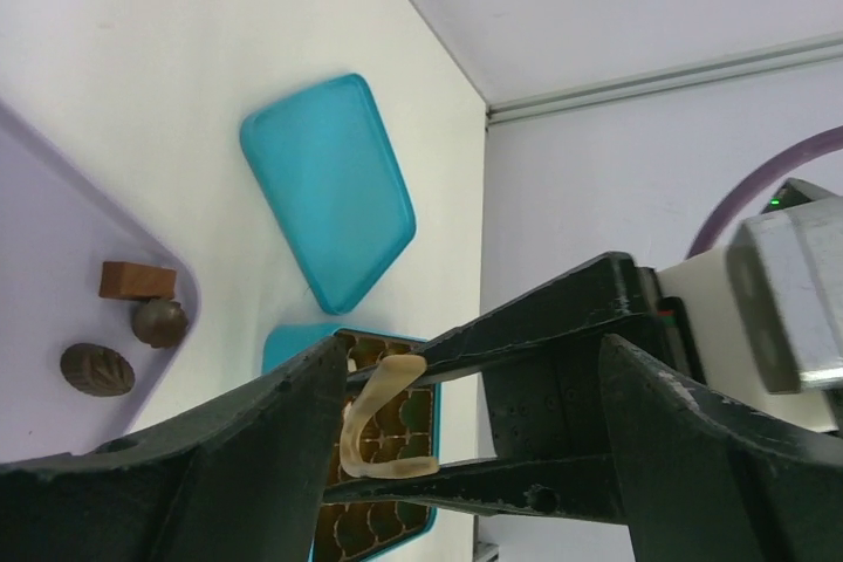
How far must the jaws travel forward to reach the level of the purple tray seen at (50, 227) (millimetres)? Leave out the unit. 108
Tell me if the purple tray seen at (50, 227) is further right than the fingers. No.
